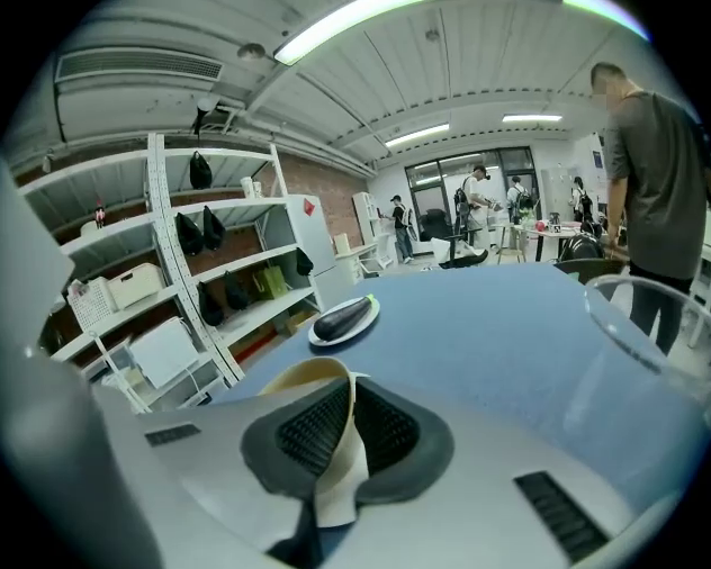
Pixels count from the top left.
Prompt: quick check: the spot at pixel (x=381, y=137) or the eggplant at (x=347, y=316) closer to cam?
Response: The eggplant at (x=347, y=316) is closest.

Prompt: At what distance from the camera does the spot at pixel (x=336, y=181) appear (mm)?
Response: Roughly 3190 mm from the viewpoint.

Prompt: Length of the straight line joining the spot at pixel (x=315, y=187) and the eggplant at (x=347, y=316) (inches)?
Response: I get 117.8 in.

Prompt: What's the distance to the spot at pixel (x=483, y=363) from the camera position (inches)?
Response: Maybe 6.1 in.

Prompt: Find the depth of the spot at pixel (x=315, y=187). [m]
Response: About 2.637 m.

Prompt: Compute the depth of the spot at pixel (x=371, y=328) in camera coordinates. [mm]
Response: Depth: 293 mm.

